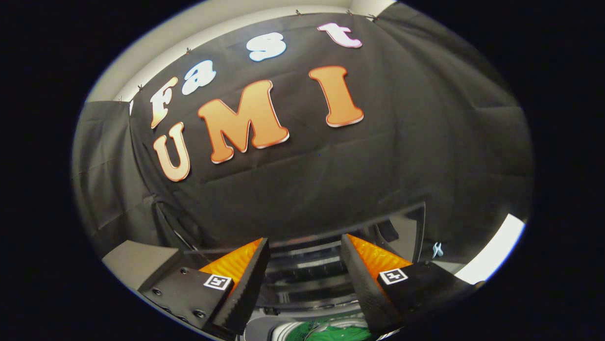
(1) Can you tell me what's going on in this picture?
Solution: A fisheye view shows a gripper with black and orange fingers in front of a dark backdrop decorated with colourful letters, with something green and white near the bottom.
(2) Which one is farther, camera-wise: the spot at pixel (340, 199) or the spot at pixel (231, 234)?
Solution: the spot at pixel (231, 234)
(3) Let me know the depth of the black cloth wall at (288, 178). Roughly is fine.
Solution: 715 mm
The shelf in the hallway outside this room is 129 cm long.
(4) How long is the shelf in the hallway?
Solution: 129 cm
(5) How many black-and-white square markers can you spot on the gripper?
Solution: Two
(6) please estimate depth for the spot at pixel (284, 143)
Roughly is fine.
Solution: 680 mm
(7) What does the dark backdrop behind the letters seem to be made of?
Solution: Black fabric
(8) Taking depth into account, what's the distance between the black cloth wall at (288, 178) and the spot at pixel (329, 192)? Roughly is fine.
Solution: 197 mm
